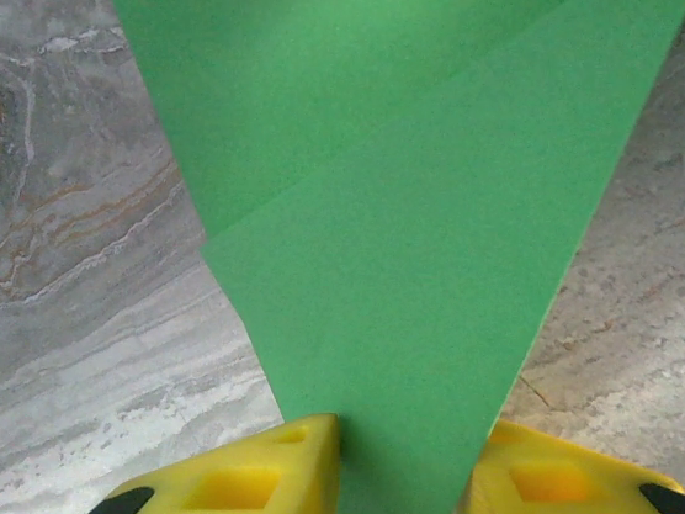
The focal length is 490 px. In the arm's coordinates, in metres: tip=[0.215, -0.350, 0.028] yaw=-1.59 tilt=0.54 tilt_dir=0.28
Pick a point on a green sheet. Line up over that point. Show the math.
Green sheet: pixel (397, 164)
Going straight down, the gripper lands at: (392, 439)
Error right in the image ≈ 0.002 m
Error up in the image ≈ 0.052 m
Image right, in the arm's axes = (cos(yaw), sin(yaw)) = (cos(-1.59), sin(-1.59)) = (-0.019, -1.000)
Image up, in the arm's axes = (-sin(yaw), cos(yaw)) = (1.000, -0.019)
Move = error right × image right + error up × image up = 0.002 × (-0.019, -1.000) + 0.052 × (1.000, -0.019) = (0.052, -0.003) m
Goal = tip + move = (0.215, -0.350) + (0.052, -0.003) = (0.267, -0.353) m
Distance to move = √(0.052² + (-0.003)²) = 0.052 m
Lined up before the move (within 0.02 m)? 0.052 ≥ 0.02, so no
